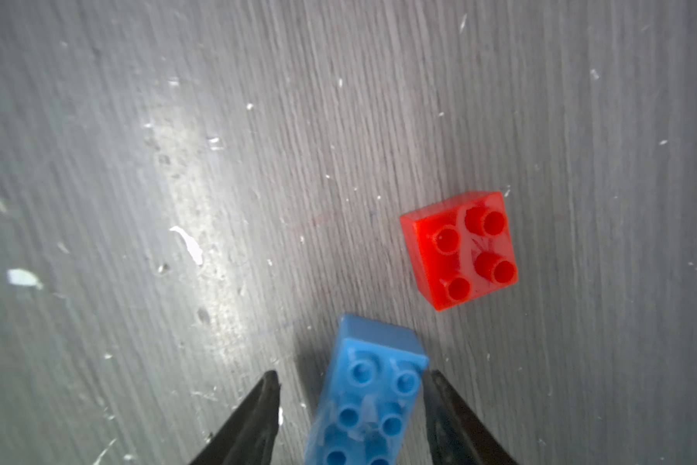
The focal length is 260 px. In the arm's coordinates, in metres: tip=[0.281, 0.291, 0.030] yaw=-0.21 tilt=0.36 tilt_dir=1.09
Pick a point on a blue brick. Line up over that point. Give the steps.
Blue brick: at (380, 360)
Where the gripper would land: (363, 383)
Gap right in the picture ≈ 0.005 m
Gap up in the picture ≈ 0.012 m
Picture right, in the arm's axes = (cos(yaw), sin(yaw)) = (cos(-0.21), sin(-0.21)) = (0.978, -0.208)
Picture up, in the arm's axes = (-sin(yaw), cos(yaw)) = (0.208, 0.978)
Move = gap right · picture right + gap up · picture up = 0.005 · (0.978, -0.208) + 0.012 · (0.208, 0.978) = (0.007, 0.011) m
Target = tip + move = (0.281, 0.291) + (0.007, 0.011) = (0.288, 0.302) m
Distance to move = √(0.007² + 0.011²) = 0.013 m
Already lined up (within 0.02 m)? 0.013 < 0.02, so yes
